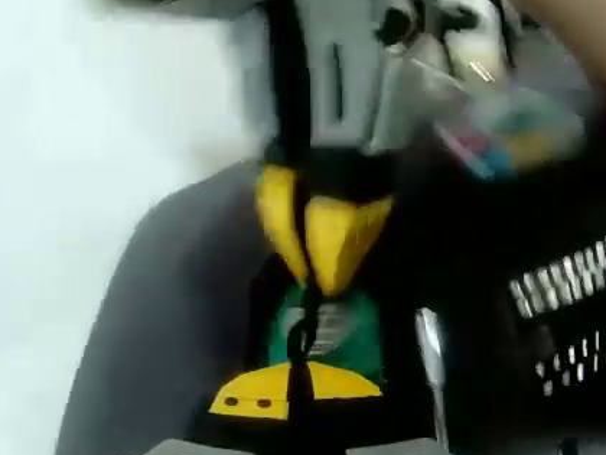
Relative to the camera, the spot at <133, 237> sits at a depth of 0.37m.
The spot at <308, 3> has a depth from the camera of 0.08m.
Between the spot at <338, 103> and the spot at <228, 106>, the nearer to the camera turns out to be the spot at <338, 103>.
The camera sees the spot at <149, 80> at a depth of 0.48m.
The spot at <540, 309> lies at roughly 0.10m from the camera.
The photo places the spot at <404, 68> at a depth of 0.07m.
